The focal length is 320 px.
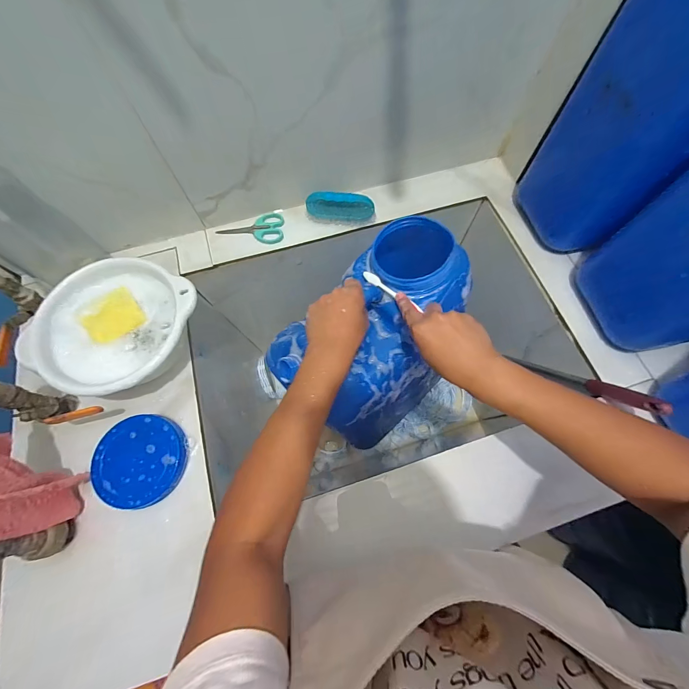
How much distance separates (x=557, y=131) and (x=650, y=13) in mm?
141

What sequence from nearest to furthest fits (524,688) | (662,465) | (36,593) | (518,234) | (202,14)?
(524,688) → (662,465) → (202,14) → (36,593) → (518,234)

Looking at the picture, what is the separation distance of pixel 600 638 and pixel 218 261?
631mm

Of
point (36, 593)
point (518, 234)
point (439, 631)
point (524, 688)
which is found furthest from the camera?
point (518, 234)

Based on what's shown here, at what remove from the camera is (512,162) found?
62.6 cm

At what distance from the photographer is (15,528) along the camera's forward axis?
1.130 feet

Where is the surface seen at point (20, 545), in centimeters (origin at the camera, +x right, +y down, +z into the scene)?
(-36.1, 22.5, 35.5)

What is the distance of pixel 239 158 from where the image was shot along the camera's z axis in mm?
492

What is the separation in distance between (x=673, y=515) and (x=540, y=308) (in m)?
0.36

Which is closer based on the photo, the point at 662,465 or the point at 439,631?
the point at 439,631

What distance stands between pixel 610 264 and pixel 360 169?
47.2 cm

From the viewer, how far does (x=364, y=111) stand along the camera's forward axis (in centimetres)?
60.0

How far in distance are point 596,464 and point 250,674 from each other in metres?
0.31

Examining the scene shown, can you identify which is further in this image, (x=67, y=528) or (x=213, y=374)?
(x=213, y=374)

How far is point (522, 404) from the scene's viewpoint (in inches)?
12.38

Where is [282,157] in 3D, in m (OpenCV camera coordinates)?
(-0.118, -0.355, 0.602)

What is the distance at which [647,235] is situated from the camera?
0.39m

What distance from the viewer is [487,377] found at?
326 millimetres

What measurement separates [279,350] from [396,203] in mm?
374

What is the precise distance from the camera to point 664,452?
10.43 inches

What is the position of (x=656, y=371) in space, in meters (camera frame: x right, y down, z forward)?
(0.470, 0.041, 0.479)

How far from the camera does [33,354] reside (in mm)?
433

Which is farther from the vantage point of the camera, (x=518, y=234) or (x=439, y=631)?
(x=518, y=234)
